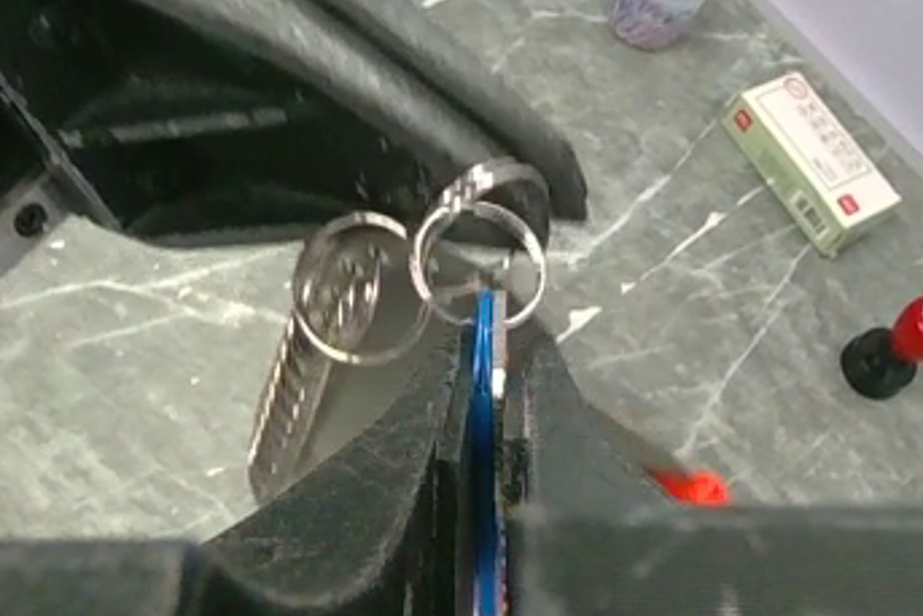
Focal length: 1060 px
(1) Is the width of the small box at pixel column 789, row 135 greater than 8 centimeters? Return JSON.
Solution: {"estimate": false}
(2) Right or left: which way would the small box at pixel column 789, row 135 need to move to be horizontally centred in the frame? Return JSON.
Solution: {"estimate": "left"}
